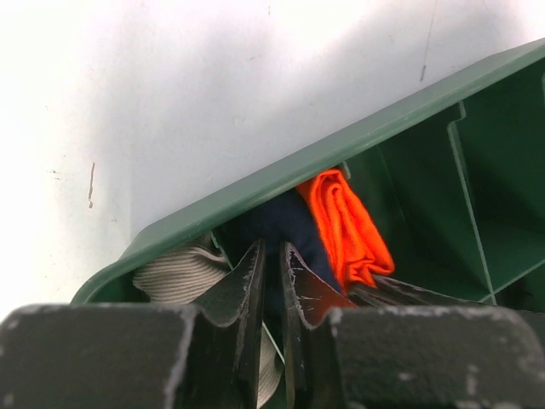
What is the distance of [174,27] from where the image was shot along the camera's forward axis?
177mm

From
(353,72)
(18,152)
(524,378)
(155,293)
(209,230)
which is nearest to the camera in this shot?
(524,378)

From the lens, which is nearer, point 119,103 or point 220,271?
point 220,271

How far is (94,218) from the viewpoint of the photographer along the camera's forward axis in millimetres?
186

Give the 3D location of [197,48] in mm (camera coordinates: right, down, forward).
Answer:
(-42, -85, 182)

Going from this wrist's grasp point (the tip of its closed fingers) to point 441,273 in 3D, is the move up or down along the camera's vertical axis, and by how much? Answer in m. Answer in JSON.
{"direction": "down", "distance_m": 0.027}

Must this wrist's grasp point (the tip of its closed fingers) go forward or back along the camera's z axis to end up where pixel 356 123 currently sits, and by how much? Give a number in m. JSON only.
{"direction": "forward", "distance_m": 0.044}

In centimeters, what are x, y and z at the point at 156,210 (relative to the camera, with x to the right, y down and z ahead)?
(-6.9, 0.4, 19.3)

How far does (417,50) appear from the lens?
21.5cm

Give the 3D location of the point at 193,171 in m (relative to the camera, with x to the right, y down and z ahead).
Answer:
(-0.047, -0.018, 0.195)

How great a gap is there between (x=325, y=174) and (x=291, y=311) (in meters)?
0.077

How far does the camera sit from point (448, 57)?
22.1cm

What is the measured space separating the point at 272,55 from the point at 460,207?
0.448 feet

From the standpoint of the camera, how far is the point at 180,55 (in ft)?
0.592

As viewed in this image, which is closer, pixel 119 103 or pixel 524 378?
pixel 524 378

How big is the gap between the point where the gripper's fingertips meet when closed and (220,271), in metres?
0.028

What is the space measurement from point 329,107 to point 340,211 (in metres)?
0.090

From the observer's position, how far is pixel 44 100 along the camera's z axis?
0.169 m

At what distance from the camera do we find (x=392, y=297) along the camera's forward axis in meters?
0.137

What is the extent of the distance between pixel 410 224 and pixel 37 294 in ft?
0.785

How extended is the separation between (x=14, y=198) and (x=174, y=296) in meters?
0.107

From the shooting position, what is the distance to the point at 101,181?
0.183 metres

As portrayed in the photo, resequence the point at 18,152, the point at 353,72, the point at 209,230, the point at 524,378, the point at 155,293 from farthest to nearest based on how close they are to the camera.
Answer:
1. the point at 353,72
2. the point at 18,152
3. the point at 155,293
4. the point at 209,230
5. the point at 524,378

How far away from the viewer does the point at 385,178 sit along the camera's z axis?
0.753 feet

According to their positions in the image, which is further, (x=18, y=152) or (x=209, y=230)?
(x=18, y=152)

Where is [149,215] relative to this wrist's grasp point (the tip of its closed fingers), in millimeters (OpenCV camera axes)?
(-71, -10, 44)

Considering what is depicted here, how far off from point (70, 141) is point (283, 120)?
118mm
